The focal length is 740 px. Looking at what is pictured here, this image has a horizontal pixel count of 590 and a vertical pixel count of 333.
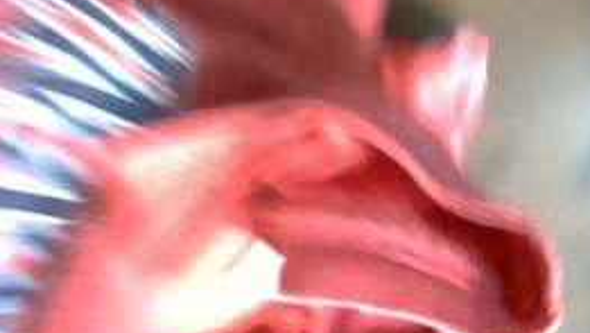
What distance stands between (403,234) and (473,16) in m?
0.10

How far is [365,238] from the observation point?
234 millimetres

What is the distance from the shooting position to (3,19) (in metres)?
0.18

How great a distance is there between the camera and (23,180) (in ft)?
0.64

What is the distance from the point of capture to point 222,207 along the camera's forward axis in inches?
8.64

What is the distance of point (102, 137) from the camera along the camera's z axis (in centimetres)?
20.1

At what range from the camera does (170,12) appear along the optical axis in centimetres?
20.7

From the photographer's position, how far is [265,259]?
0.748 ft

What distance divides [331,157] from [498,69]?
11.7cm

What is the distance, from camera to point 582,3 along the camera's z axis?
0.32 metres

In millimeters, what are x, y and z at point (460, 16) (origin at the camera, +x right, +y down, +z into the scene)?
(62, -57, 293)

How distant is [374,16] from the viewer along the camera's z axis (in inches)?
10.32

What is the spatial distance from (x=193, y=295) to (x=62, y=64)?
0.265 ft

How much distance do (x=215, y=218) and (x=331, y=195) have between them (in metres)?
0.04

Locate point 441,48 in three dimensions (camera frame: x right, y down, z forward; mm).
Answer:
(53, -43, 281)

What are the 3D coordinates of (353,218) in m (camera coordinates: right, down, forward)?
(0.017, 0.016, 0.232)
